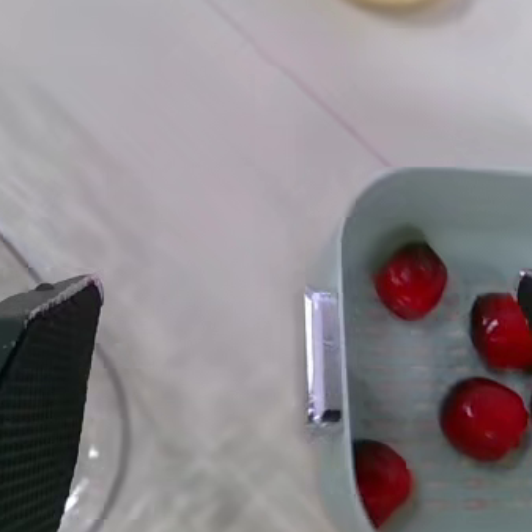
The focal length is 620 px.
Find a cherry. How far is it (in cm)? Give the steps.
Pixel: (410, 282)
Opposite edges: (387, 307), (438, 257)
Span in the image = √((438 - 387)² + (307 - 257)²) = 71 px
Real span ≈ 3.0 cm
Depth = focal length · real span / span in the image = 620 · 3.0 / 71 = 26.2 cm
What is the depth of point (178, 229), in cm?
27.0
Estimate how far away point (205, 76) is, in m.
0.303
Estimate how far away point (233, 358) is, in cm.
25.0
